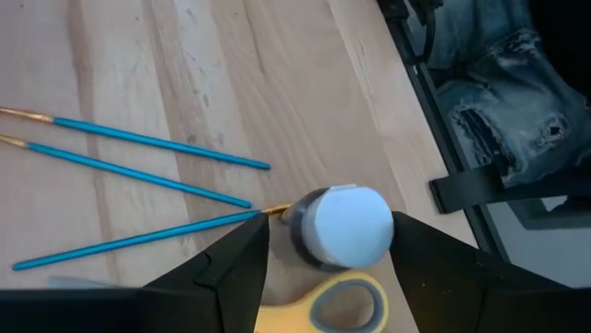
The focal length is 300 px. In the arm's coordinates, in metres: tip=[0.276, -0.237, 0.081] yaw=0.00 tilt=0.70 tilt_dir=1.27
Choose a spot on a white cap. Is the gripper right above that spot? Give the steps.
White cap: pixel (343, 227)
Going straight down, the gripper lands at: (325, 221)
Gap right in the picture ~ 0.001 m
Gap up in the picture ~ -0.004 m
Picture right, in the arm's axes = (cos(yaw), sin(yaw)) = (cos(0.00), sin(0.00)) = (1.000, 0.000)
Picture up, in the arm's axes = (-sin(yaw), cos(yaw)) = (0.000, 1.000)
Move = gap right * picture right + gap up * picture up = 0.001 * (1.000, 0.000) + (-0.004) * (0.000, 1.000) = (0.001, -0.004) m
Goal = tip + move = (0.276, -0.237) + (0.001, -0.004) = (0.277, -0.241) m
Distance to move = sqrt(0.001**2 + (-0.004)**2) = 0.004 m
Lined up (within 0.02 m)? 0.004 < 0.02, so yes
